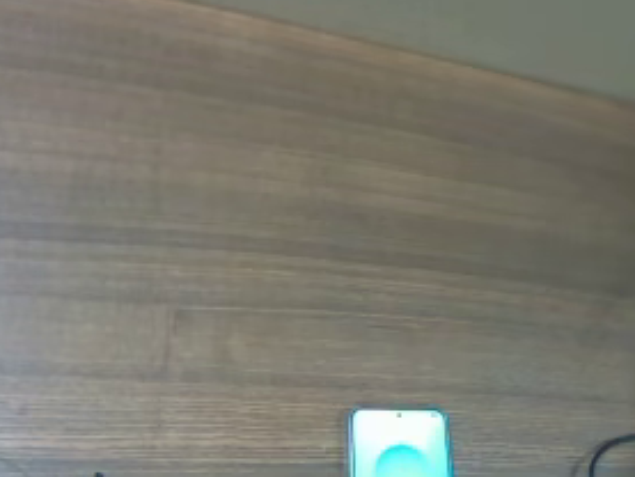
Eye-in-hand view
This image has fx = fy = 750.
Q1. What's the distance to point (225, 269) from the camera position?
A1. 0.555 m

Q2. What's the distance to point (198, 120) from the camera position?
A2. 0.613 m

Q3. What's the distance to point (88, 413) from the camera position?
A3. 0.487 m

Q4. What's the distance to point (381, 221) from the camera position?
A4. 0.605 m

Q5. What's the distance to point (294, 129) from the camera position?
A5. 0.630 m

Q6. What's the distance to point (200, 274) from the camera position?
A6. 0.549 m

